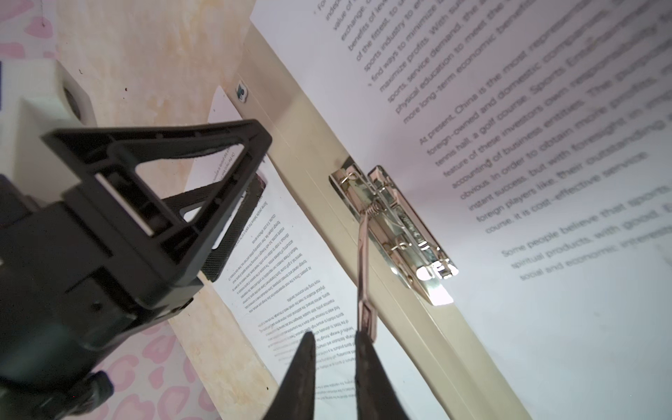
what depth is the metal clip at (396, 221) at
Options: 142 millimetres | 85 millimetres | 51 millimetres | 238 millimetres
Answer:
142 millimetres
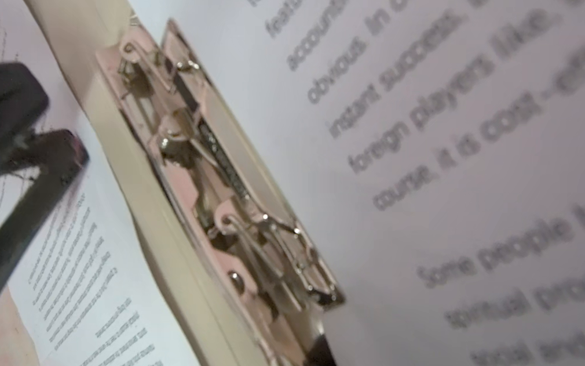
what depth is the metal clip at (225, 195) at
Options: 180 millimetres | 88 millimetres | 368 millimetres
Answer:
88 millimetres
